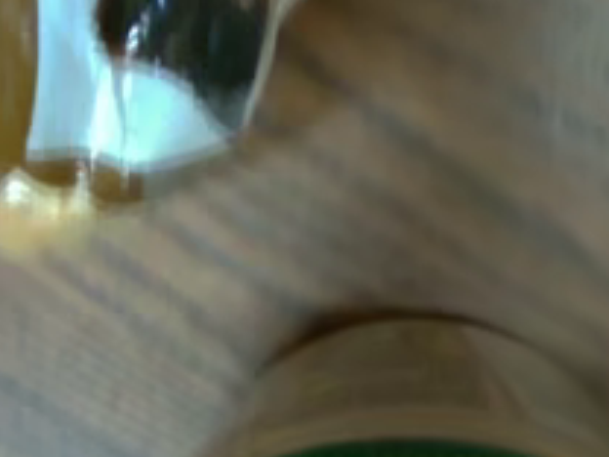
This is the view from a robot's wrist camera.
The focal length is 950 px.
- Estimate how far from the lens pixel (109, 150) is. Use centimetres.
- About 10.6 centimetres.
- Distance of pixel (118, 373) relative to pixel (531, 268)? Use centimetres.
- About 6.4 centimetres, straight-line.
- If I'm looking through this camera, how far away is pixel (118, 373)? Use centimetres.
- Approximately 14.8 centimetres.
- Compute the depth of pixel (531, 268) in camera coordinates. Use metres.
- I'd say 0.136 metres.
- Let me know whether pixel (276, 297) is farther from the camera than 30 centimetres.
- No.
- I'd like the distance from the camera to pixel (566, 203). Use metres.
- The camera is 0.134 metres from pixel (566, 203).
